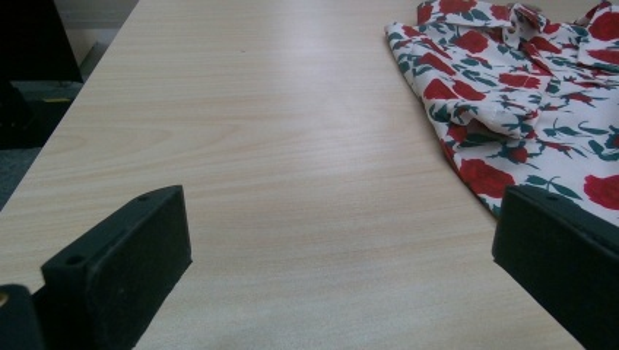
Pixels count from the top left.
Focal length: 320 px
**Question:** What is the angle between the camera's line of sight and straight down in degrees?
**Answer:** 47

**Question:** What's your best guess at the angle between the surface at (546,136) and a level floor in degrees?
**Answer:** 5

